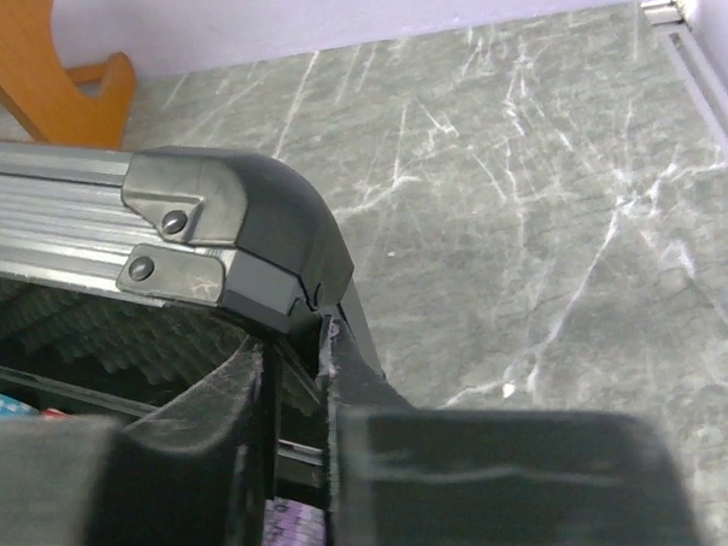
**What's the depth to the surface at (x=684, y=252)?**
0.389m

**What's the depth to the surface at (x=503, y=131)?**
0.468m

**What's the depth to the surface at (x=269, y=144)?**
0.498m

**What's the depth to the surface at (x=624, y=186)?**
0.423m

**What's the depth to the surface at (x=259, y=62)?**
0.566m

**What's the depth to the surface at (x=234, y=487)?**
0.069m

